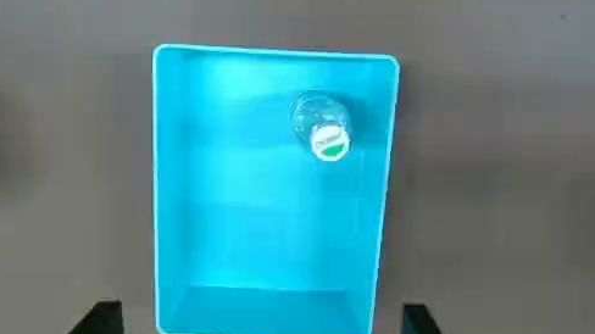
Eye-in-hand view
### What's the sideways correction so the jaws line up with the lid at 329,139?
It's 38 mm to the right.

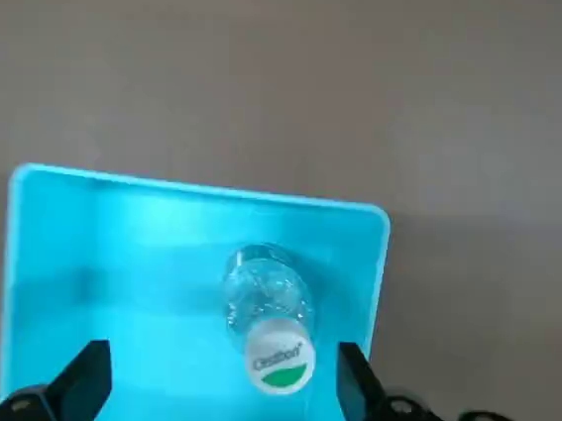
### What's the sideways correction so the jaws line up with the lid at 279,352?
It's 23 mm to the right.

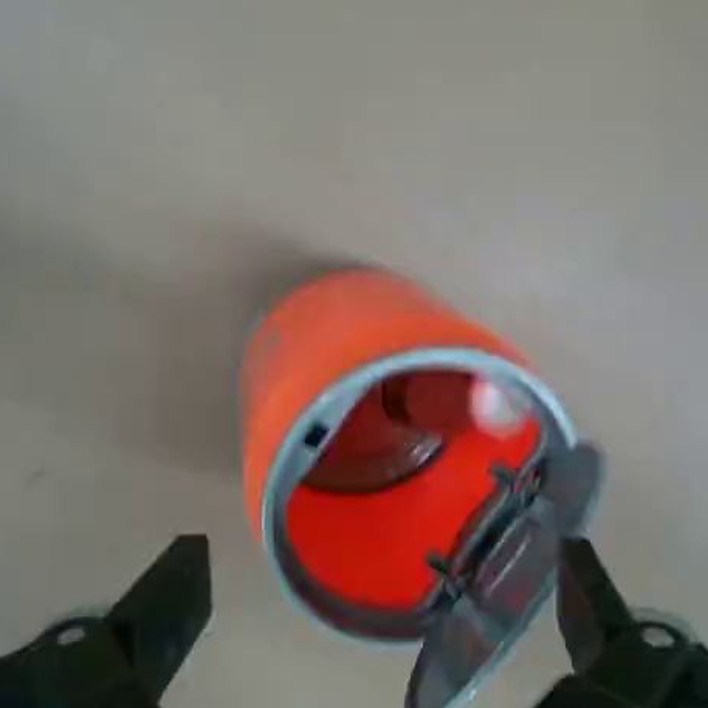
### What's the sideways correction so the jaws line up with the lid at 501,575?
It's 41 mm to the right.

